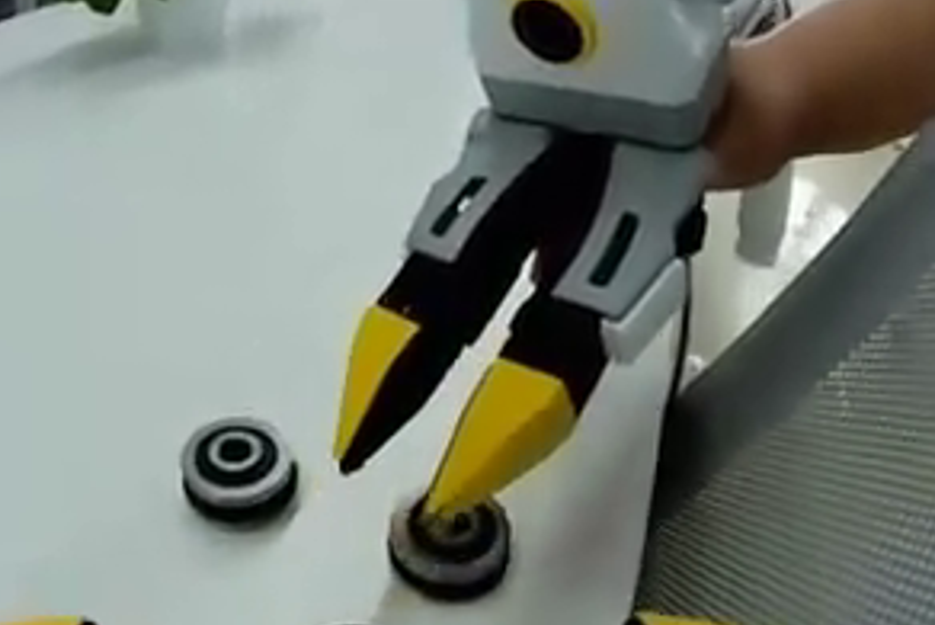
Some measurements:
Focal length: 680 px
Question: How wide is the small metal wheel at column 235, row 459, so I know how far to open the claw (inches)? Format: JSON
Answer: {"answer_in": 1.6}

